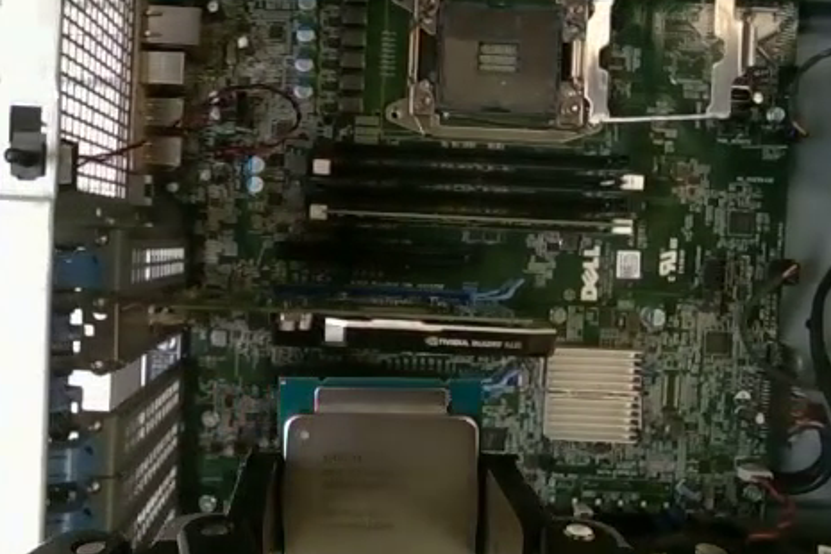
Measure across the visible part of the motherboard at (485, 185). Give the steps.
Actual span ≈ 29.9 cm
Edges: (161, 185), (787, 185)
Span in pixels = 787 - 161 = 626 px
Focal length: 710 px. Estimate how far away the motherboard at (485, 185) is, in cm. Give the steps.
Depth = focal length * actual span / span in pixels = 710 * 29.9 / 626 = 33.9 cm
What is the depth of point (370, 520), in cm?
15.6
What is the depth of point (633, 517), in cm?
34.1
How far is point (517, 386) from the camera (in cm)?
34.1
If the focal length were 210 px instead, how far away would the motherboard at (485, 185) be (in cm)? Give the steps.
Depth = focal length * actual span / span in pixels = 210 * 29.9 / 626 = 10.0 cm
